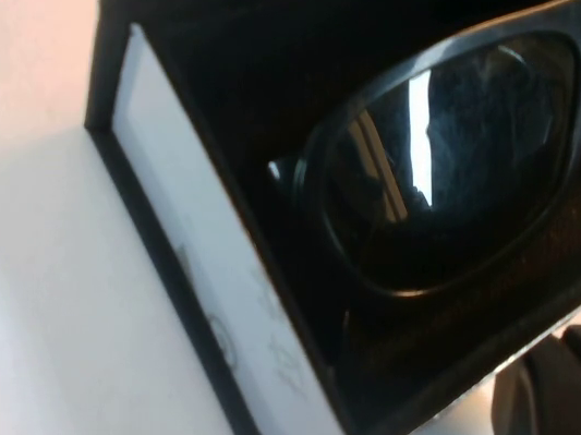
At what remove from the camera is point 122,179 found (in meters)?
0.122

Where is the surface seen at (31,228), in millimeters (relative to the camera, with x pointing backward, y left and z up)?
(-117, 45, -2)

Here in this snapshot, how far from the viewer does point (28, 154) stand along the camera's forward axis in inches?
4.73

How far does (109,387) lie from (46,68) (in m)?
0.060

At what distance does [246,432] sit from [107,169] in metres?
0.054

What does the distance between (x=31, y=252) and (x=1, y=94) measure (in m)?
0.030

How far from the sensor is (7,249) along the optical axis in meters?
0.114

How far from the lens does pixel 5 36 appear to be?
0.125m

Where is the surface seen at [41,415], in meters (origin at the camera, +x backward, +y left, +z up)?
(-0.108, 0.041, -0.033)

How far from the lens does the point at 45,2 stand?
0.425 feet

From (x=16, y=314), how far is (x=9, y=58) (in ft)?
0.157

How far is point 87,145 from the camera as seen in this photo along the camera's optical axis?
124 millimetres

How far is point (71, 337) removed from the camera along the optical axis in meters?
0.113

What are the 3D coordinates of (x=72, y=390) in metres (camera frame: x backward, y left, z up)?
(-0.111, 0.036, -0.029)

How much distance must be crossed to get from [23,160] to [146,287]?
0.031 metres

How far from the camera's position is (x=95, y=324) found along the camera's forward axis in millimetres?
115

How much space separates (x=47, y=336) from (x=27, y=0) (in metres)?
0.064

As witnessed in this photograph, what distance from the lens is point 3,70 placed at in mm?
123
